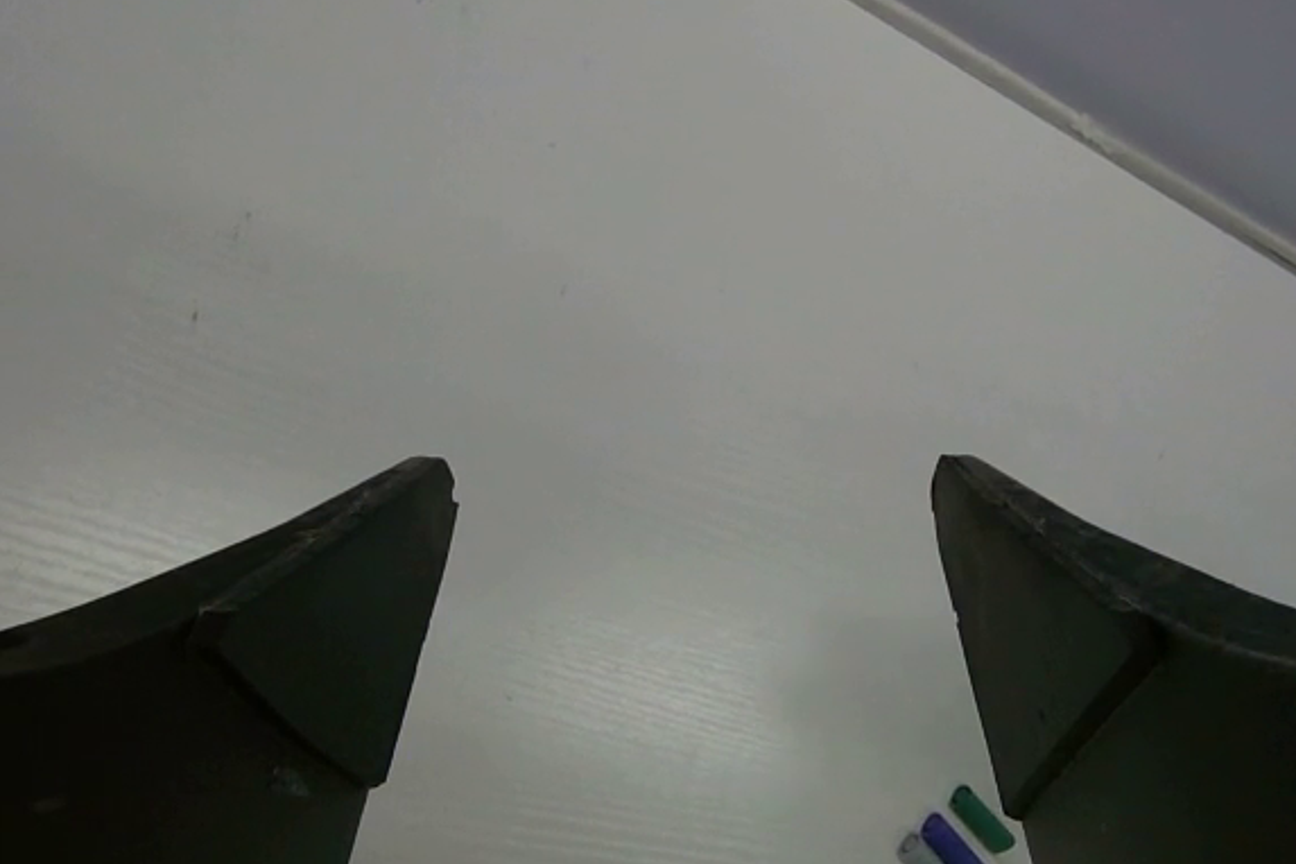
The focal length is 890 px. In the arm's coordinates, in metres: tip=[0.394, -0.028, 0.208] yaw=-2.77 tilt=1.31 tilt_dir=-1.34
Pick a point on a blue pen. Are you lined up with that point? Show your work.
Blue pen: pixel (937, 835)
Where the gripper would land if lowered straight down: (455, 606)
Gap right in the picture: about 0.206 m
Gap up in the picture: about -0.081 m
Picture right, in the arm's axes = (cos(yaw), sin(yaw)) = (cos(-2.77), sin(-2.77)) = (-0.932, -0.363)
Picture up, in the arm's axes = (-sin(yaw), cos(yaw)) = (0.363, -0.932)
Move = gap right * picture right + gap up * picture up = 0.206 * (-0.932, -0.363) + (-0.081) * (0.363, -0.932) = (-0.221, 0.001) m
Target = tip + move = (0.394, -0.028) + (-0.221, 0.001) = (0.173, -0.027) m
Length of the move = sqrt((-0.221)^2 + 0.001^2) = 0.221 m
Lined up (within 0.02 m)? 0.221 >= 0.02, so no
